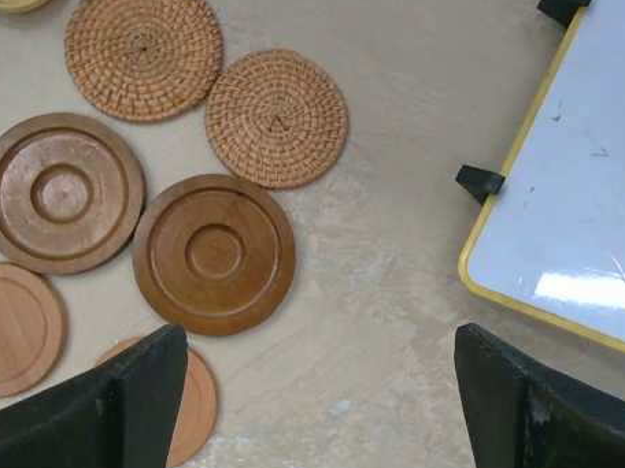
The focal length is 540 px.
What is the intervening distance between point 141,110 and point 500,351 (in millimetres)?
328

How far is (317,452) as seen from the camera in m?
0.357

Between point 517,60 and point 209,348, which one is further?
point 517,60

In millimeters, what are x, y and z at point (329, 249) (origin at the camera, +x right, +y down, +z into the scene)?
(12, 11, 377)

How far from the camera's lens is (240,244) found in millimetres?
369

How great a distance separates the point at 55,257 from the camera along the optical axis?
359mm

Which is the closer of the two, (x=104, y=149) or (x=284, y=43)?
(x=104, y=149)

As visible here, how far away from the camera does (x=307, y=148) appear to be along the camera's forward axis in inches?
15.02

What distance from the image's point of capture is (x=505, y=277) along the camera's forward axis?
33.8 centimetres

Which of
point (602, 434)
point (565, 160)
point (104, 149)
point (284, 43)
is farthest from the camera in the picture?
point (284, 43)

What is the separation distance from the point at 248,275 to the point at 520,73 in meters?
0.248

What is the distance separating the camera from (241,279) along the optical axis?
0.364 metres

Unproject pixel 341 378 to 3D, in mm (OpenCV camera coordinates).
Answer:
(20, 100, 365)

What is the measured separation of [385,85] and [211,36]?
128 mm

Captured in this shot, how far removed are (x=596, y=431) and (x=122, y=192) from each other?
34.4 cm

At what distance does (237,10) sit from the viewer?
1.309 ft

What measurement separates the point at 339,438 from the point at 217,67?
271 mm

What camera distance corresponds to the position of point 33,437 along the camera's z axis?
0.239 feet

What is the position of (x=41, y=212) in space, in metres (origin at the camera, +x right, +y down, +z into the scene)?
(-0.182, -0.014, 0.366)

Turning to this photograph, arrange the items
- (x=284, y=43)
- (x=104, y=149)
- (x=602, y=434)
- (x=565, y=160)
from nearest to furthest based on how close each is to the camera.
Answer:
(x=602, y=434), (x=565, y=160), (x=104, y=149), (x=284, y=43)

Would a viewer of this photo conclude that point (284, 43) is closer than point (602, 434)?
No

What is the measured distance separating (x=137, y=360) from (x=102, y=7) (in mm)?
350

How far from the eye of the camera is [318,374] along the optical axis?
1.197ft
